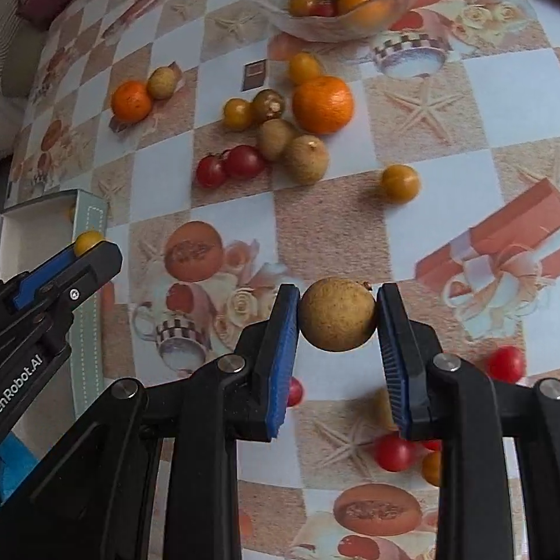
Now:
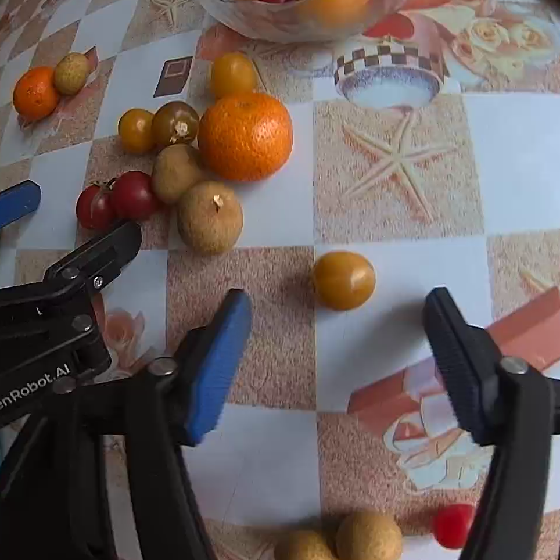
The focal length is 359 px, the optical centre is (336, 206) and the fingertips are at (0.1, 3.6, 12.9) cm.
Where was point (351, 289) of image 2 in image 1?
[406, 186]
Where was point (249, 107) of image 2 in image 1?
[324, 84]
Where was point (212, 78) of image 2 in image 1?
[289, 71]
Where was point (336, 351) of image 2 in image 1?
[401, 235]
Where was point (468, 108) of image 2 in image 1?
[467, 69]
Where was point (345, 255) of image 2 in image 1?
[399, 167]
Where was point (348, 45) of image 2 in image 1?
[380, 39]
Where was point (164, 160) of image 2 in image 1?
[266, 129]
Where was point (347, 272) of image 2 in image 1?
[402, 176]
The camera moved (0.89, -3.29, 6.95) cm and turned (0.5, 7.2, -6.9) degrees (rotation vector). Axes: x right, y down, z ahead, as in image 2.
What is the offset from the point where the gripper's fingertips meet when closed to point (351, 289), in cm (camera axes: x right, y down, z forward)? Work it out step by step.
Same point in image 1: (406, 186)
Lens distortion: small
With the camera's turn undone = (406, 186) rotated by (-0.5, -7.2, 6.9) degrees = (362, 195)
Shift in y = 195 - 289 = -94 px
Pixels from centre = 195 - 206 = -11 px
Depth = (focal length * move down - pixels from centre * move ahead) / shift = (359 * (-3.29) - (-11) * 6.95) / (-94) = (-1181.11 - (-76.45)) / (-94) = -1104.66 / (-94) = 11.8 cm
Right of the camera = (x - centre x) * depth / focal length = (351 - 336) * 11.8 / 359 = 0.5 cm
Down from the camera = (y - centre y) * depth / focal length = (289 - 206) * 11.8 / 359 = 2.7 cm
Offset = (right, down, depth) - fingertips = (0.5, 2.7, 11.8) - (0.1, 3.6, 12.9) = (0.4, -0.9, -1.1) cm
Between the fingers? maybe
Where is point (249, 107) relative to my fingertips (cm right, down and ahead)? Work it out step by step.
Same point in image 1: (324, 84)
Lens distortion: too large to triangulate
Depth by eye ~ 12.4 cm
Right of the camera ~ -3.1 cm
Down from the camera ~ -3.6 cm
Offset = (right, down, depth) - fingertips = (-3.1, -3.6, 12.4) - (0.1, 3.6, 12.9) = (-3.2, -7.2, -0.5) cm
Between the fingers? no
